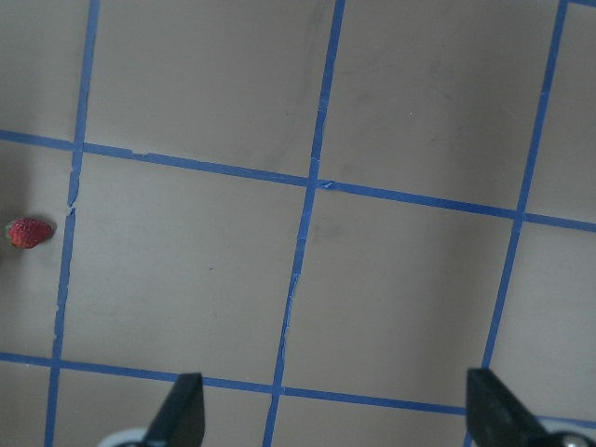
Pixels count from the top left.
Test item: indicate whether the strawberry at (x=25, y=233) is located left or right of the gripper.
left
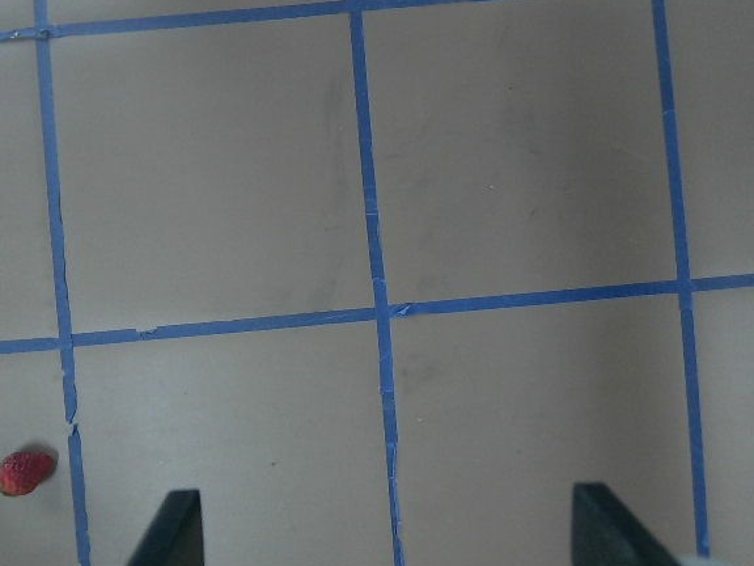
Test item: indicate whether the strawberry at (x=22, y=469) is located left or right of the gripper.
left
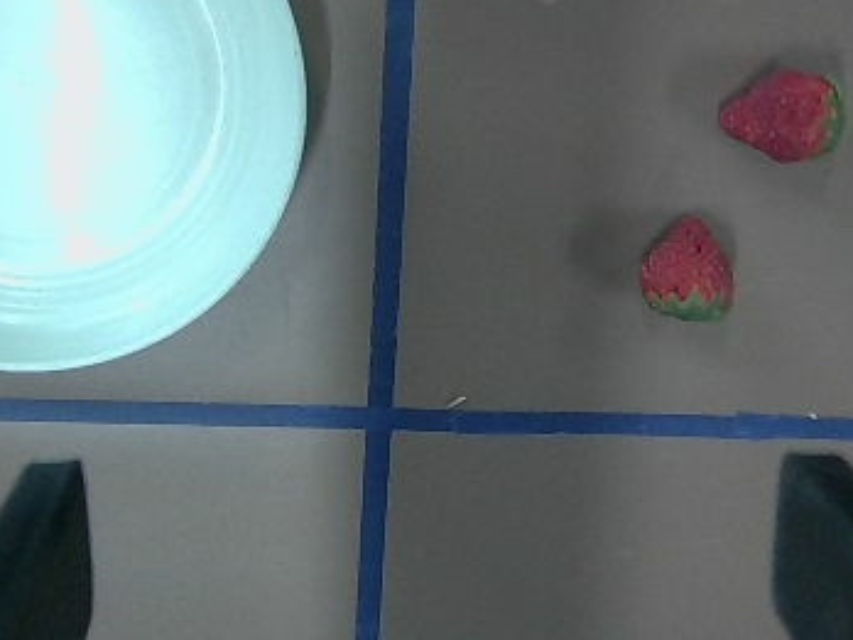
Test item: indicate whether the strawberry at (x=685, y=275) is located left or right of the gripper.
right
